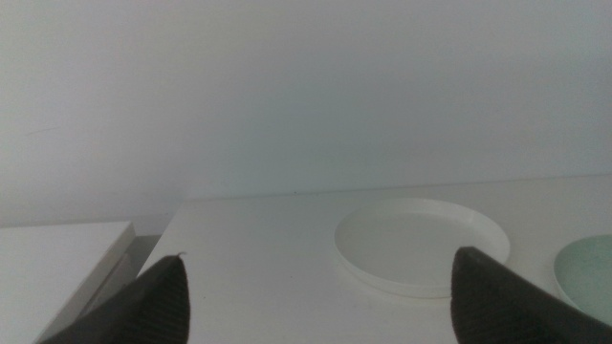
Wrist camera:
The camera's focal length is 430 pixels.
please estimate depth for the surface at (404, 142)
62.6 centimeters.

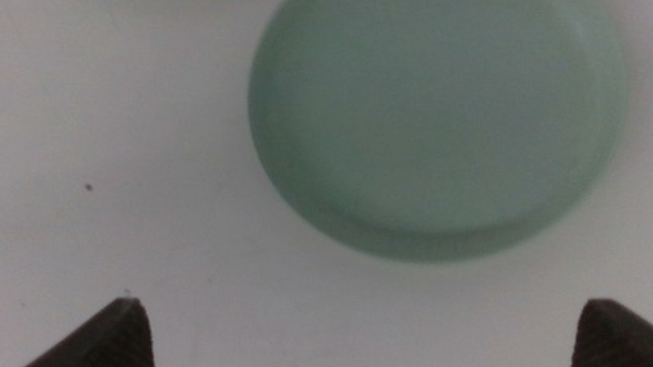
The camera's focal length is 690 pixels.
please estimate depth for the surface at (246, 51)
38.6 centimeters.

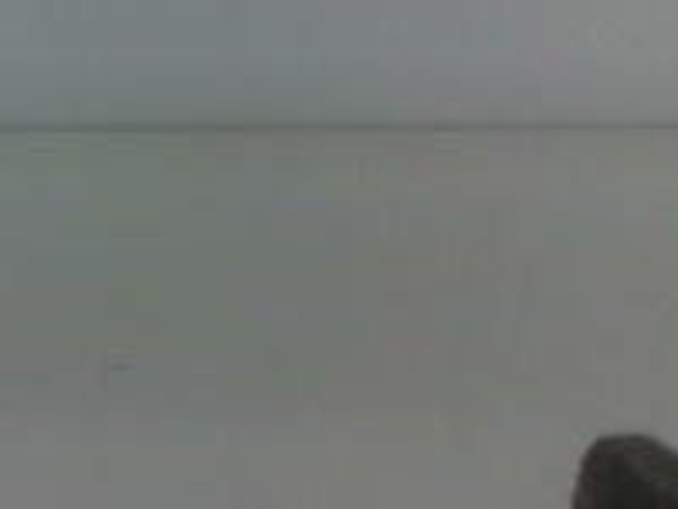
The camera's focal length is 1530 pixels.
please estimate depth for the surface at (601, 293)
57.1 centimeters.

